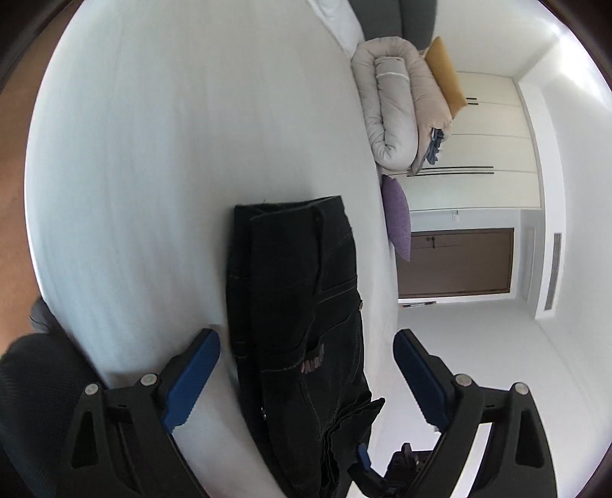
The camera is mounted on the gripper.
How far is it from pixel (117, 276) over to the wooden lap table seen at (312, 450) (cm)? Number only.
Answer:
Not in the image.
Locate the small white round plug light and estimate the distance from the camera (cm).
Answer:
No small white round plug light in this image.
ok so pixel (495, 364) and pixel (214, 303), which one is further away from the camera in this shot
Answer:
pixel (495, 364)
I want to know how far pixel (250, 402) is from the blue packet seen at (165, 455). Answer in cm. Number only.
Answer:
No blue packet visible.
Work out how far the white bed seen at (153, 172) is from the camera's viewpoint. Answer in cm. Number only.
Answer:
8.8
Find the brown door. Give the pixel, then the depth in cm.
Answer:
(455, 264), 288.9 cm
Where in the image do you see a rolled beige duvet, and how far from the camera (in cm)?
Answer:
(398, 104), 77.9 cm
